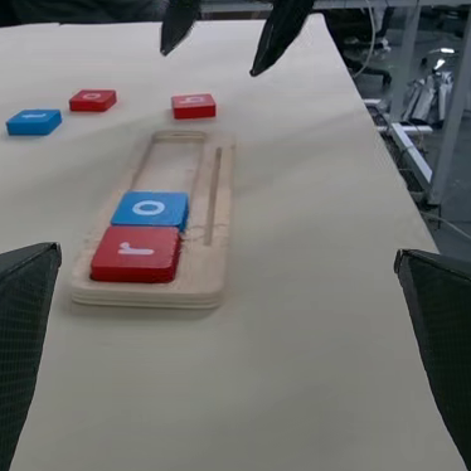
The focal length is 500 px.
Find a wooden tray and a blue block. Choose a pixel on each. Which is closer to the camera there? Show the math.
Wooden tray: at (180, 160), depth ≈ 28.9 cm
Blue block: at (155, 209), depth ≈ 22.5 cm
Depths: 22.5 < 28.9
Answer: blue block
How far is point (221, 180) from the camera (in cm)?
25.8
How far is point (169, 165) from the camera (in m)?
0.283
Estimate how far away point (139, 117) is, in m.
0.368
